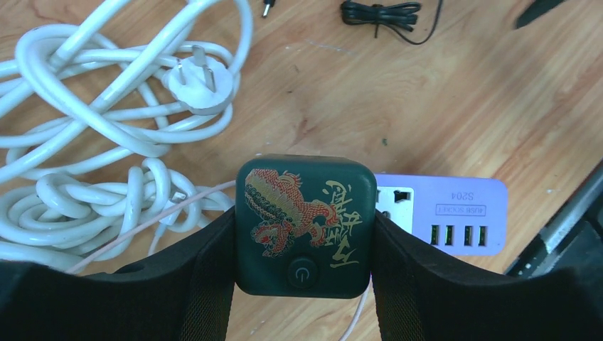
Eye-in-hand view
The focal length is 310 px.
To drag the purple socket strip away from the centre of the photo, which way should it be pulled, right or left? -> right
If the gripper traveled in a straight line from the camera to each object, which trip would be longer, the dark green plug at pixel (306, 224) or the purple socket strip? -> the purple socket strip
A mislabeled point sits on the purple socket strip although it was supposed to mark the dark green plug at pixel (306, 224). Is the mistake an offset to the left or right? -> right
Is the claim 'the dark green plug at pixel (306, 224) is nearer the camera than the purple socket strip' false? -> no
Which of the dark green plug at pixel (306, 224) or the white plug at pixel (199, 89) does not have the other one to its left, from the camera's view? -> the white plug
